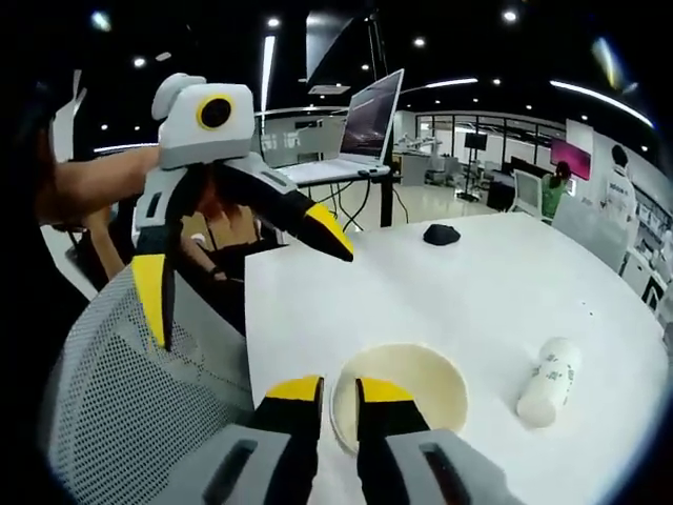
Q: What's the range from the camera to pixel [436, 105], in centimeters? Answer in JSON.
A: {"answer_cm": 407.2}
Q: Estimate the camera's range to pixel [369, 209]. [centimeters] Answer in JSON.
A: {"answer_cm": 304.6}
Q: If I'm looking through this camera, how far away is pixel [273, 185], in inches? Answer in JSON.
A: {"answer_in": 6.1}
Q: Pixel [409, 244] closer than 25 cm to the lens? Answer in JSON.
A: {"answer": false}
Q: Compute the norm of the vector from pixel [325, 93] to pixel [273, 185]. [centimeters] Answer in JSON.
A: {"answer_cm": 588.1}
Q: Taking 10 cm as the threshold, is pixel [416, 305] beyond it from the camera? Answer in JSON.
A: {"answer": true}
